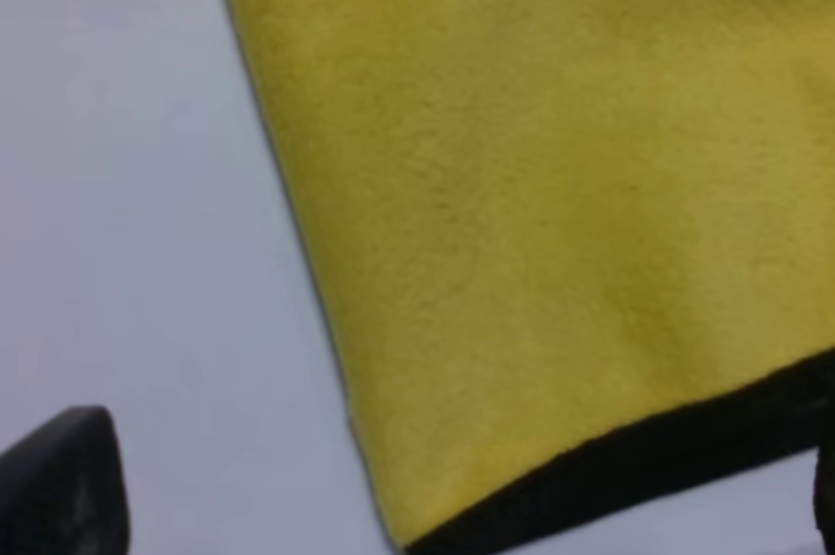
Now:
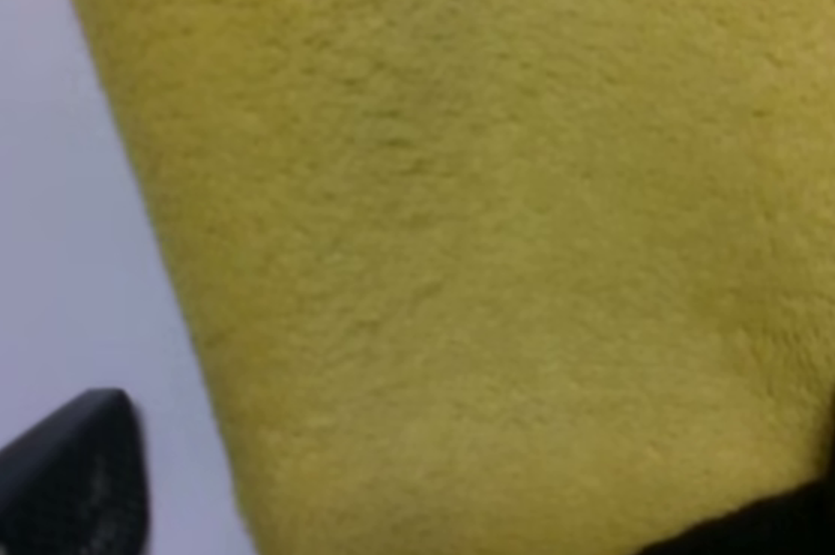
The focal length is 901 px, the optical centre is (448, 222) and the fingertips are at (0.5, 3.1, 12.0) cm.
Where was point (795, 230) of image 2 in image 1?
[656, 252]
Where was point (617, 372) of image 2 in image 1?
[565, 339]
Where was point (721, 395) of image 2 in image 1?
[623, 351]
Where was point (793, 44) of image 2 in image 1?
[651, 153]
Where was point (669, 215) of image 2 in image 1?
[587, 248]
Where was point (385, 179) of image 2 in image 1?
[436, 224]
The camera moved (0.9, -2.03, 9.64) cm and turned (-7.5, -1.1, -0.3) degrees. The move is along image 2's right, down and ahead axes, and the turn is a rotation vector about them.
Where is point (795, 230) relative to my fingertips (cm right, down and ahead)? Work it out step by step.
In image 1: (656, 252)
Lens distortion: small
Corrected for the turn = (656, 252) rotated by (7.5, 1.1, 0.3) degrees = (675, 135)
Disparity in x = 675 − 795 = -120 px
Pixels from centre = 675 − 448 = 227 px
Depth = (focal length × move right − pixels from centre × move ahead) ÷ disparity = (901 × 0.9 − 227 × 9.64) ÷ (-120) = (810.9 − 2188.28) ÷ (-120) = -1377.38 ÷ (-120) = 11.5 cm
Right of the camera = (x − centre x) × depth ÷ focal length = (795 − 448) × 11.5 ÷ 901 = 4.4 cm
Down from the camera = (y − centre y) × depth ÷ focal length = (230 − 222) × 11.5 ÷ 901 = 0.1 cm
Offset = (right, down, depth) − fingertips = (4.4, 0.1, 11.5) − (0.5, 3.1, 12.0) = (3.9, -3.0, -0.5) cm
Would closing now pinch that exact spot? no
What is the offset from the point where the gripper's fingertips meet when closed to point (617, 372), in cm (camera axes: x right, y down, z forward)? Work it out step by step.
In image 1: (565, 339)
Lens distortion: small
Corrected for the turn = (565, 339) rotated by (7.5, 1.1, 0.3) degrees = (581, 221)
Disparity in y = 221 − 372 = -151 px
Pixels from centre = 221 − 222 = -1 px
Depth = (focal length × move down − pixels from centre × move ahead) ÷ disparity = (901 × (-2.03) − (-1) × 9.64) ÷ (-151) = (-1829.03 − (-9.64)) ÷ (-151) = -1819.39 ÷ (-151) = 12.0 cm
Right of the camera = (x − centre x) × depth ÷ focal length = (617 − 448) × 12.0 ÷ 901 = 2.3 cm
Down from the camera = (y − centre y) × depth ÷ focal length = (372 − 222) × 12.0 ÷ 901 = 2.0 cm
Offset = (right, down, depth) − fingertips = (2.3, 2.0, 12.0) − (0.5, 3.1, 12.0) = (1.8, -1.1, 0.0) cm
Would closing now pinch that exact spot? maybe
